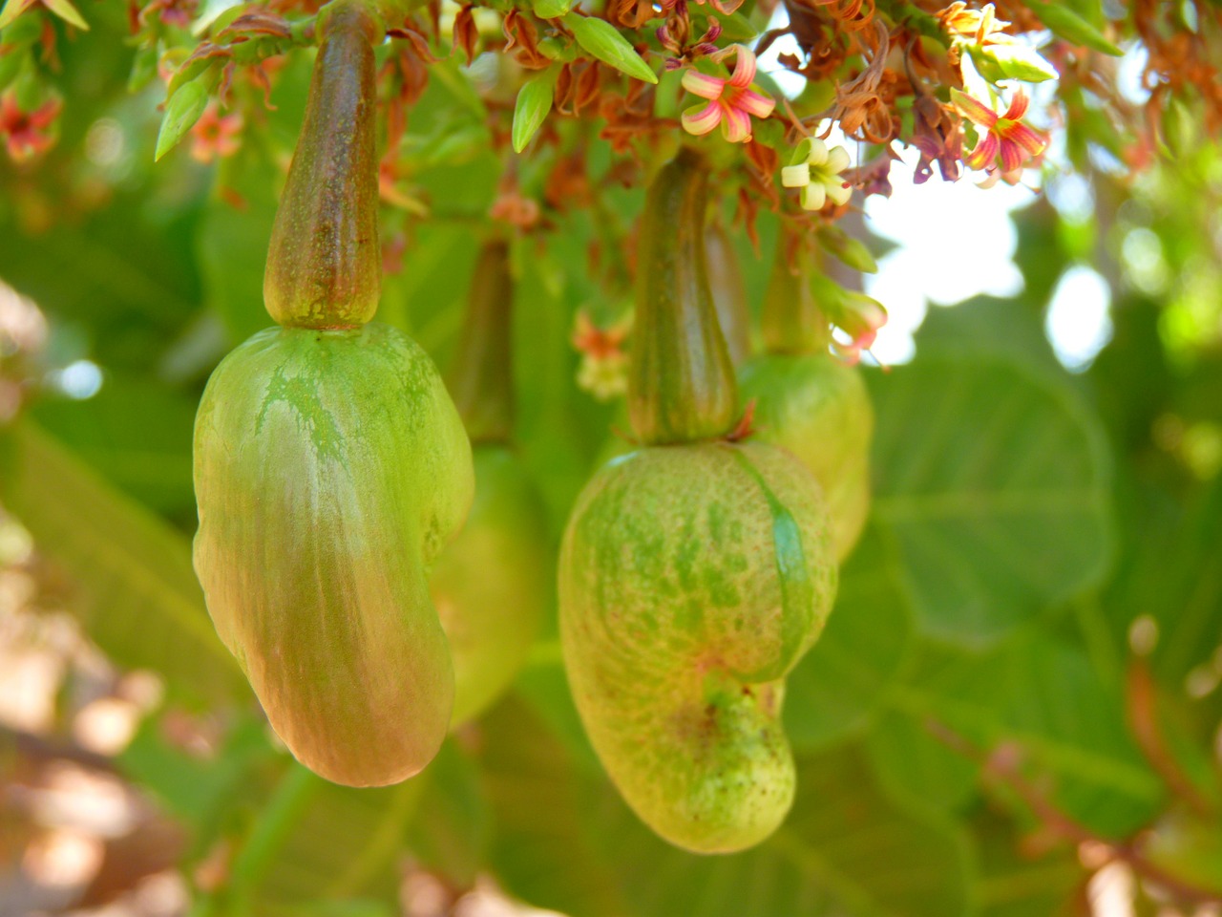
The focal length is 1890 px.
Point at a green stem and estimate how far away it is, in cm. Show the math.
Pixel: (677, 318)
Opposite edges: (680, 152), (682, 440)
Size in pixels = sqrt((682 - 680)**2 + (440 - 152)**2) = 288 px
True size ~ 2.9 cm
Depth = focal length * true size / size in pixels = 1890 * 2.9 / 288 = 19.0 cm
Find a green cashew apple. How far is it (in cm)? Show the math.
Pixel: (692, 566)
Opposite edges: (682, 156), (702, 850)
Size in pixels = sqrt((702 - 682)**2 + (850 - 156)**2) = 694 px
True size ~ 6.6 cm
Depth = focal length * true size / size in pixels = 1890 * 6.6 / 694 = 18.0 cm
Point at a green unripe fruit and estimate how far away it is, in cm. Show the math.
Pixel: (334, 540)
Opposite edges: (312, 330), (359, 785)
Size in pixels = sqrt((359 - 312)**2 + (785 - 330)**2) = 457 px
True size ~ 3.8 cm
Depth = focal length * true size / size in pixels = 1890 * 3.8 / 457 = 15.7 cm
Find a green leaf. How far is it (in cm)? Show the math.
Pixel: (987, 490)
Opposite edges: (951, 353), (1021, 620)
Size in pixels = sqrt((1021 - 951)**2 + (620 - 353)**2) = 276 px
True size ~ 5.2 cm
Depth = focal length * true size / size in pixels = 1890 * 5.2 / 276 = 35.6 cm
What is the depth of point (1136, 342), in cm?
48.2
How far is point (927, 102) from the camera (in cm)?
17.4
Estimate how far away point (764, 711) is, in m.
0.186
